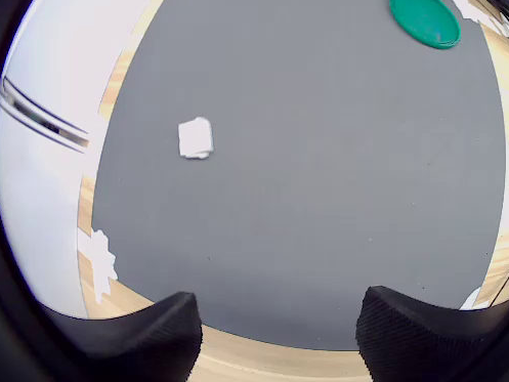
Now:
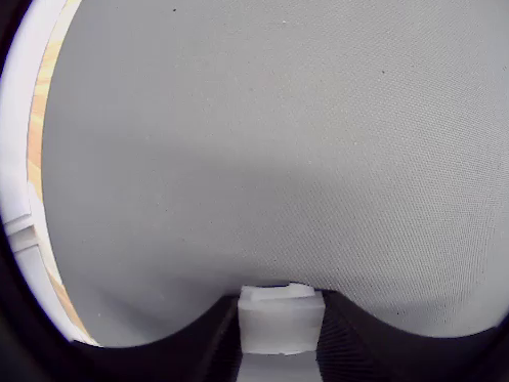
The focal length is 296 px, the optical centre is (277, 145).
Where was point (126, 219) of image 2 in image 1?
[161, 111]
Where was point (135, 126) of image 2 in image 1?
[172, 79]
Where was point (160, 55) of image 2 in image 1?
[183, 57]
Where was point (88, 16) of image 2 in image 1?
[150, 42]
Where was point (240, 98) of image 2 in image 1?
[206, 67]
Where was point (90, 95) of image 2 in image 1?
[153, 71]
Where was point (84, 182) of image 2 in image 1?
[144, 102]
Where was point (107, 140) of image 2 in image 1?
[159, 85]
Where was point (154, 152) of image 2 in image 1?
[177, 85]
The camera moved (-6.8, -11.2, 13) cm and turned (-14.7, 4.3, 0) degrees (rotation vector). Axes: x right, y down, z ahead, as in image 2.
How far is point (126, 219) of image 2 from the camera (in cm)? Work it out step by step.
Match in image 1: (161, 111)
Lens distortion: too large to triangulate
Depth ~ 8.0 cm
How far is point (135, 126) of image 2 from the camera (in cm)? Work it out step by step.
Match in image 1: (172, 79)
Lens distortion: too large to triangulate
Depth ~ 7.9 cm
